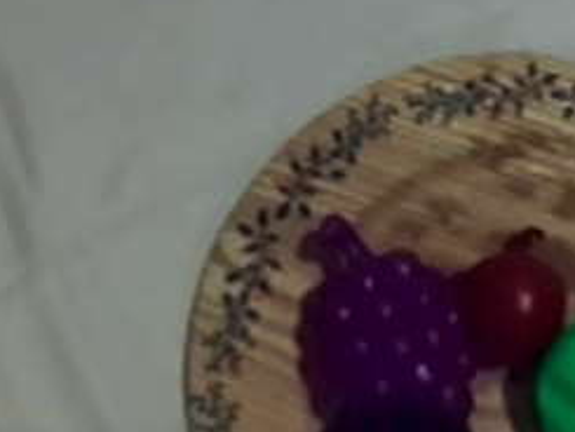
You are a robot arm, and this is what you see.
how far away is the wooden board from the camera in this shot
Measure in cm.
45.7 centimeters
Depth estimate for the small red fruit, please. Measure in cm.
39.6 centimeters
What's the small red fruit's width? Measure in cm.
4.4 centimeters
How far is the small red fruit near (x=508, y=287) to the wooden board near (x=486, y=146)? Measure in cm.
9.1 centimeters
